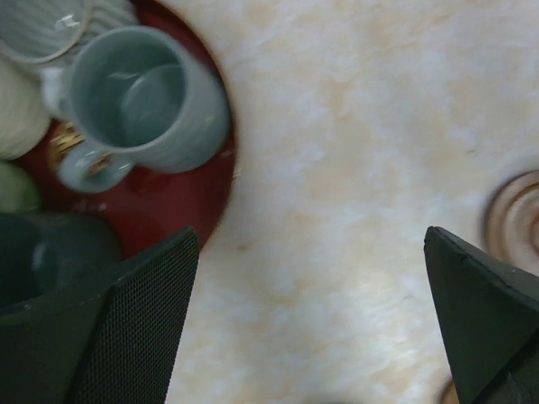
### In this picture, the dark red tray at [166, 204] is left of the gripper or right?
left

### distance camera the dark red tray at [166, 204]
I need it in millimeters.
approximately 348mm

